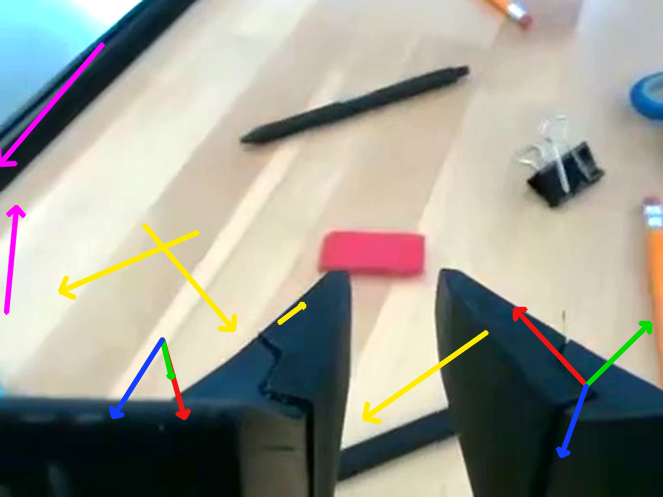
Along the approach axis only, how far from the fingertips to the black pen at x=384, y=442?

around 5.9cm

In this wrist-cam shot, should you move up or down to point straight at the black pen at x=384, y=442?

down

